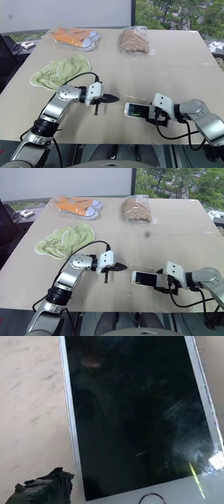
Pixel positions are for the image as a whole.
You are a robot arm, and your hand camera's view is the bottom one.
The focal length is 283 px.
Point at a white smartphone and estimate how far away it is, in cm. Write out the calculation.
Pixel: (138, 406)
Edges: (69, 419), (209, 394)
Size in pixels = sqrt((209 - 69)^2 + (419 - 394)^2) = 142 px
Actual size ≈ 5.5 cm
Distance from the camera = focal length * actual size / size in pixels = 283 * 5.5 / 142 = 11.0 cm
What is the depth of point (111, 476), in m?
0.100
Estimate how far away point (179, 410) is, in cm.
10.0
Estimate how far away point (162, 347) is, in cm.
10.6
